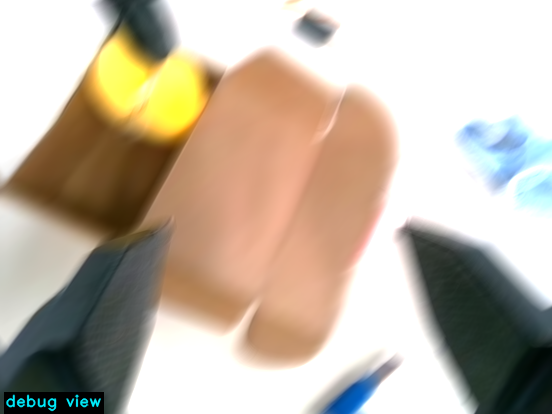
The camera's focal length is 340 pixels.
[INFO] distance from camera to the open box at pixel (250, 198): 211 mm
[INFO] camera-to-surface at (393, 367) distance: 275 mm
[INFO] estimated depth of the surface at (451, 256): 76 mm
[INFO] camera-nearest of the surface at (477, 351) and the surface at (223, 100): the surface at (477, 351)
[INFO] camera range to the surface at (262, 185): 215 mm
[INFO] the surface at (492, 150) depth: 475 mm
